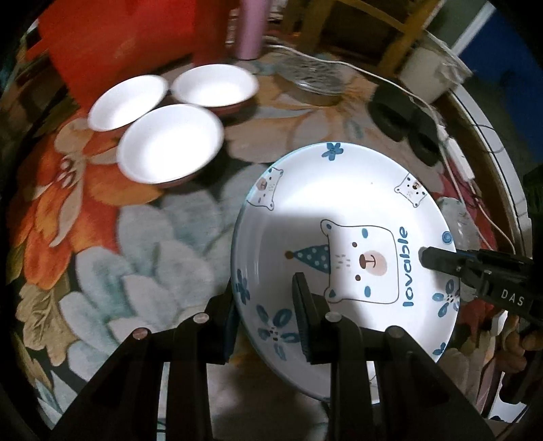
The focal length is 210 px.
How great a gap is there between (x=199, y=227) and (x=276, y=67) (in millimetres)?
298

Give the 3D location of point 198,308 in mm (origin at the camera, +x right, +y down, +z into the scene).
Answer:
(-70, 80, 184)

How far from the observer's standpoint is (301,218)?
0.145m

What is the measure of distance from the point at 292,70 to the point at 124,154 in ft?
0.963

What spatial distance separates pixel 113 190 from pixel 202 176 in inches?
4.54

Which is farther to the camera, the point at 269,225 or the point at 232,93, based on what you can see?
the point at 232,93

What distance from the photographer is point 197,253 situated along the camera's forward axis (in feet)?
0.659

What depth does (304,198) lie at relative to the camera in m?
0.149

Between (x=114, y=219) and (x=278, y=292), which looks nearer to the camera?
(x=278, y=292)

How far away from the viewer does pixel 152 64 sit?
0.245 metres

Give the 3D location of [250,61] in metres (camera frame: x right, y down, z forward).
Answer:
(-0.042, -0.339, 0.331)

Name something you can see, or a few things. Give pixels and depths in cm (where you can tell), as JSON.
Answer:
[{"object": "white plate", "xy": [339, 210], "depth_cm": 15.6}, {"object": "pink bottle", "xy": [251, 30]}, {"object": "red box", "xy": [112, 44]}, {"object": "white cable", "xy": [459, 156]}, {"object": "round metal strainer", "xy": [312, 78], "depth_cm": 28.9}]

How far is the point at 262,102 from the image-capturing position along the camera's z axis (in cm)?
29.0

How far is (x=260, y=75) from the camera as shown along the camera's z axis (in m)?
0.317

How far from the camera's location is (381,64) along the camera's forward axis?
0.418m

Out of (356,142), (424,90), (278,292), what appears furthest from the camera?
(424,90)

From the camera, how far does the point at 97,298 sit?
15.7 centimetres

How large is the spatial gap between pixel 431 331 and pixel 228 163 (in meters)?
0.271
